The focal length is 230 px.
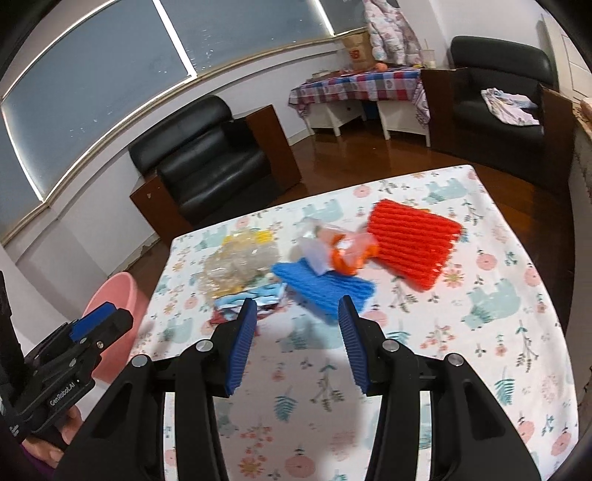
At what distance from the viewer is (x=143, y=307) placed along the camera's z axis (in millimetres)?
294

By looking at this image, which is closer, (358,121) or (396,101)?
(396,101)

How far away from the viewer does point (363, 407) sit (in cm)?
13.1

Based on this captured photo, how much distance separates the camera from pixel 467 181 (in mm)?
235

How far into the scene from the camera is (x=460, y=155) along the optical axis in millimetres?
1027

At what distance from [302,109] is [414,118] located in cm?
111.8

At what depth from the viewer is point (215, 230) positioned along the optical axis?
362 mm

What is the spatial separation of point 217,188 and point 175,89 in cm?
101.9

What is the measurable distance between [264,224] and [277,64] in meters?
2.031

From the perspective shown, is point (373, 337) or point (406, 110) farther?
point (406, 110)

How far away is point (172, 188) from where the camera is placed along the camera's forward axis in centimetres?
127.0

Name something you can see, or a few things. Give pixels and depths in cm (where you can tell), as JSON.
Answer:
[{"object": "red net", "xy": [414, 241]}, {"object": "blue net", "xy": [322, 289]}, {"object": "colourful wrapper", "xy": [267, 295], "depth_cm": 19.7}]

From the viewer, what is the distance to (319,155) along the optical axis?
66.17 inches

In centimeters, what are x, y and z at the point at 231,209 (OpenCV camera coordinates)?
(-36.4, -19.3, 122.0)

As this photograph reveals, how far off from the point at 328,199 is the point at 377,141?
1.543 m

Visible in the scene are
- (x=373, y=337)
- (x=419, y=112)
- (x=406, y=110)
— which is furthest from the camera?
(x=406, y=110)

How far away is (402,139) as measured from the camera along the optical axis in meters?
1.451

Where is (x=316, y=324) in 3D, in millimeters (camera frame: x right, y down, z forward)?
(17, 73, 199)
